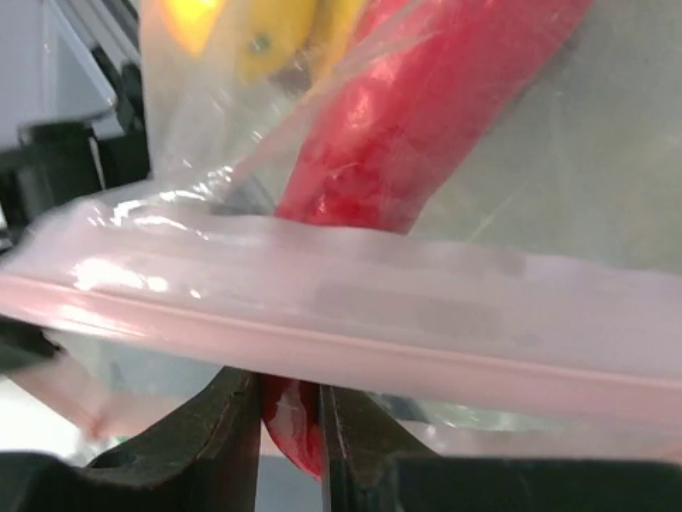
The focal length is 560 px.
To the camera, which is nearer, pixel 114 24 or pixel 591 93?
pixel 591 93

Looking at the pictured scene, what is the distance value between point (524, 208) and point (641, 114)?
6.3 cm

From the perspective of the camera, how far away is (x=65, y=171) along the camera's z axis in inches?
15.60

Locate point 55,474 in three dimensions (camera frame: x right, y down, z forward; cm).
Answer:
(-2.0, 1.6, 3.7)

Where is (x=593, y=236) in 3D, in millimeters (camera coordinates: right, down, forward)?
(110, -8, 247)

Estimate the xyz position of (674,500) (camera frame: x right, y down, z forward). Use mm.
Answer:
(19, 14, 32)

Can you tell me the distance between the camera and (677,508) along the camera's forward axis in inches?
1.26

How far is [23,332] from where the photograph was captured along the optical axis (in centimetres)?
10.8

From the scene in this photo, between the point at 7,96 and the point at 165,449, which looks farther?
the point at 7,96

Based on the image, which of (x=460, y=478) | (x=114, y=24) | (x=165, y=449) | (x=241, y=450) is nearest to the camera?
(x=460, y=478)

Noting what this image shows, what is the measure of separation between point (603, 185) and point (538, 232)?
0.120 ft

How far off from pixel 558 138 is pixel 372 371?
193 millimetres

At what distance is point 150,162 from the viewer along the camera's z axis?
45.8 cm

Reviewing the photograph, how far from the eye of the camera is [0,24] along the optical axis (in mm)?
611

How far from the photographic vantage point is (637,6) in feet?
0.70

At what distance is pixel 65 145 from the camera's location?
0.40 meters

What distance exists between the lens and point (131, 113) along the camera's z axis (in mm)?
508

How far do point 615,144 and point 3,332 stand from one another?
226 mm

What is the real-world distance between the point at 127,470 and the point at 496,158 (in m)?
0.24

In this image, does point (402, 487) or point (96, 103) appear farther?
point (96, 103)

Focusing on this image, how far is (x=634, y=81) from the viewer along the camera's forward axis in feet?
0.72

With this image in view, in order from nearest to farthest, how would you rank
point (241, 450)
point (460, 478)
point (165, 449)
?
point (460, 478) < point (165, 449) < point (241, 450)

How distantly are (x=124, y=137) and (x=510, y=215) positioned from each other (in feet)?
1.07
